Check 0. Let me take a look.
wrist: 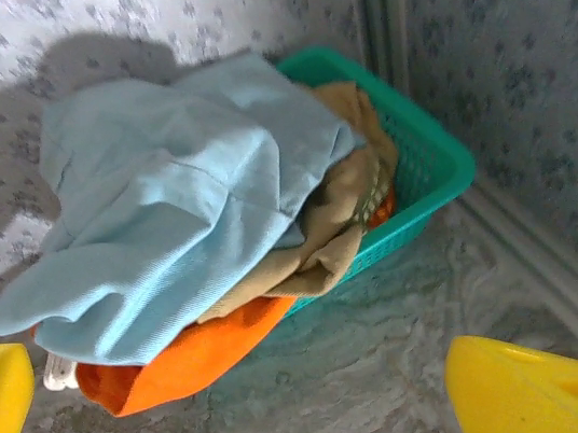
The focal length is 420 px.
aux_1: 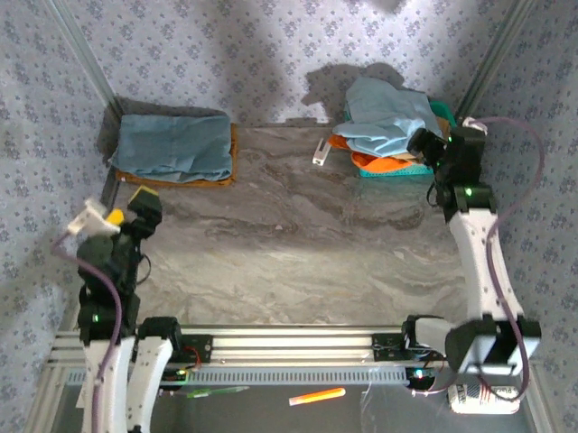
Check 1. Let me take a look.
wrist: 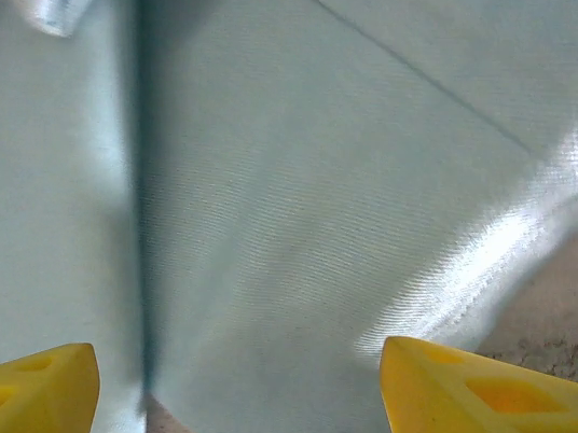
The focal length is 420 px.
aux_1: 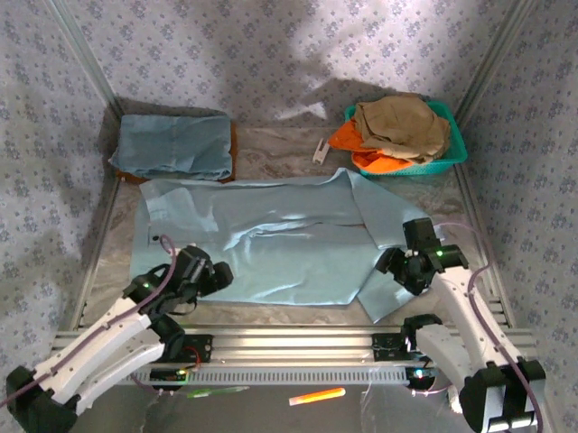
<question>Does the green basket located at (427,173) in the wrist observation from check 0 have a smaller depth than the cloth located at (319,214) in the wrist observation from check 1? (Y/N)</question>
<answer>N.</answer>
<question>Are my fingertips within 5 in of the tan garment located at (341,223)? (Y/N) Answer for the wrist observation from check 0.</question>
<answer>N.</answer>
